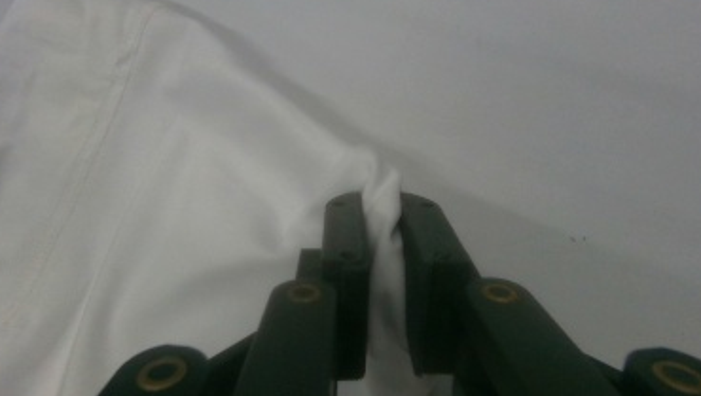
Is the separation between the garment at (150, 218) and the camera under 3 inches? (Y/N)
N
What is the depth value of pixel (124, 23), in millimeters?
182 millimeters
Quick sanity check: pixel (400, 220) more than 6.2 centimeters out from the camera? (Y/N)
Y
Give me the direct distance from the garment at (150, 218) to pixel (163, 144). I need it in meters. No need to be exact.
0.03 meters
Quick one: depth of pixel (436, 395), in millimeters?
85 millimeters
